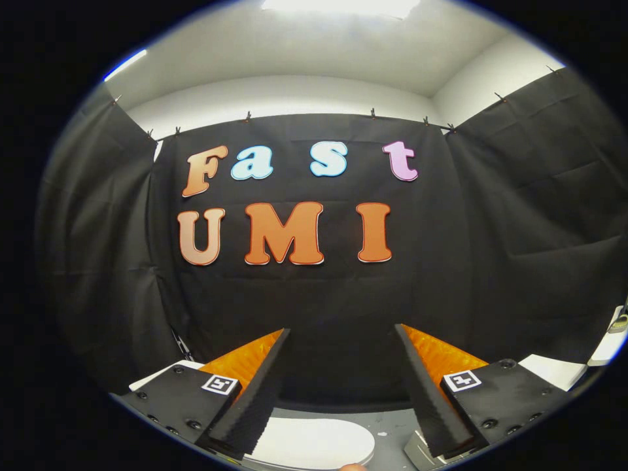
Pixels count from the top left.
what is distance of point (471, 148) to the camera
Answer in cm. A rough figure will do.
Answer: Maybe 101 cm.
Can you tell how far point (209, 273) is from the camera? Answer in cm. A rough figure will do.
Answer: 105 cm, roughly.
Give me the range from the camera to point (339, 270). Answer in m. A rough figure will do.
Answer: It's about 1.02 m away.
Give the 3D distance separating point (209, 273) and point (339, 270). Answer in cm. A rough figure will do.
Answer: Estimated: 72 cm.
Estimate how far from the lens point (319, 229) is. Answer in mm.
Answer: It's 1045 mm away.
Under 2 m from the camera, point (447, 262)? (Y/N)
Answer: Y
